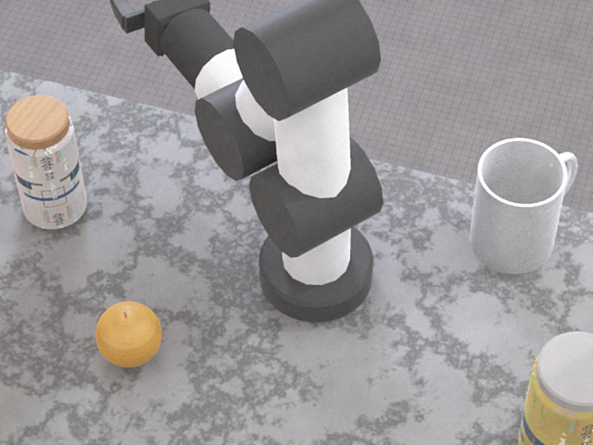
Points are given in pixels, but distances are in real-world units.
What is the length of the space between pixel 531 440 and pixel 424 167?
1499 millimetres

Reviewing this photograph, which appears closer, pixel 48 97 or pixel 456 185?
pixel 48 97

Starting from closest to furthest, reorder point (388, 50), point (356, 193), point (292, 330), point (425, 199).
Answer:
1. point (356, 193)
2. point (292, 330)
3. point (425, 199)
4. point (388, 50)

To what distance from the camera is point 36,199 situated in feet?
5.398

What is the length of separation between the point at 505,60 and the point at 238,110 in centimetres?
168.1

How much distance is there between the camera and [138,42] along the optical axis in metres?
3.144

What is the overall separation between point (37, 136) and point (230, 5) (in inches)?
65.85

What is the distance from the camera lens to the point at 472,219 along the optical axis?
164.4 cm

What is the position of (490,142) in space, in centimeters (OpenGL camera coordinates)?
(36.7, 15.1, -297.4)

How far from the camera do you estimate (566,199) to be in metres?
2.889

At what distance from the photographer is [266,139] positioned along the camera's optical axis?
59.58 inches

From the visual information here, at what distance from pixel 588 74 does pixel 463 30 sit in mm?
267

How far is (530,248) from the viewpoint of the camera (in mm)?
1616

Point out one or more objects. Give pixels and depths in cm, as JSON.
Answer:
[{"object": "mug", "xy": [514, 225], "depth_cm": 158.3}]

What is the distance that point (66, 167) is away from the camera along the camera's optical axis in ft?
5.314

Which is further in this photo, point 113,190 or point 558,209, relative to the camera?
point 113,190

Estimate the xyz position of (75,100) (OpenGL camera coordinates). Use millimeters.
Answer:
(-254, 140, -1805)

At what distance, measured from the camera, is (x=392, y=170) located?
5.695 ft
